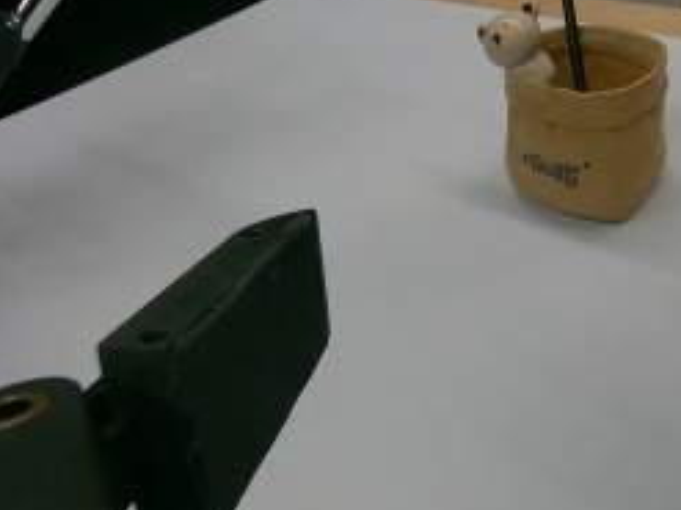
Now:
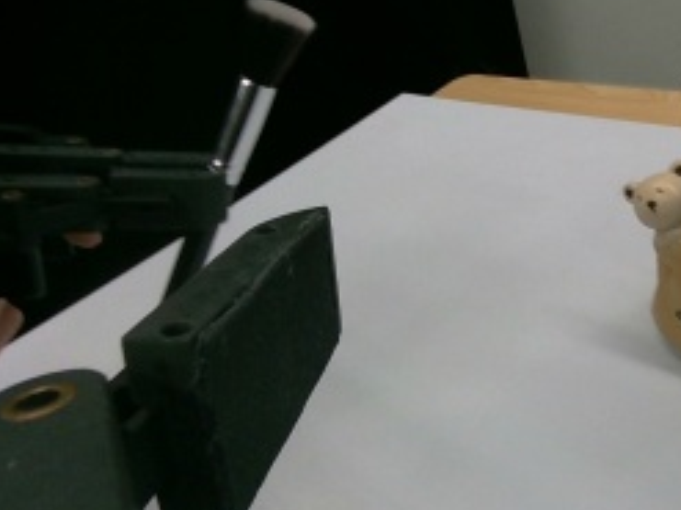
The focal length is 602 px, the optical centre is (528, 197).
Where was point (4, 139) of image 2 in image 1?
out of view
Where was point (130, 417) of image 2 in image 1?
on the gripper
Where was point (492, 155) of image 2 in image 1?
[386, 37]
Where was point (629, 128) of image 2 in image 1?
hidden
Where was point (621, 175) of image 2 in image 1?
hidden
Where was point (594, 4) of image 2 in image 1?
out of view
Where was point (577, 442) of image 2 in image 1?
[419, 272]
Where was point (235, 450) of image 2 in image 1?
on the gripper
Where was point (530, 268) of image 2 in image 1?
[404, 133]
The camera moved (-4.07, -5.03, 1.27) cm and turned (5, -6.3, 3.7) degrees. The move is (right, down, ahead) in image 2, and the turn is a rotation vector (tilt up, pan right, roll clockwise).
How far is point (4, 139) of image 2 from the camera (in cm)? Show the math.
Match in image 1: out of view, so can't triangulate
Estimated depth ≈ 24.4 cm
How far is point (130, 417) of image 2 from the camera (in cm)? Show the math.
Match in image 1: it moves with the camera, so can't triangulate
Estimated depth ≈ 6.0 cm
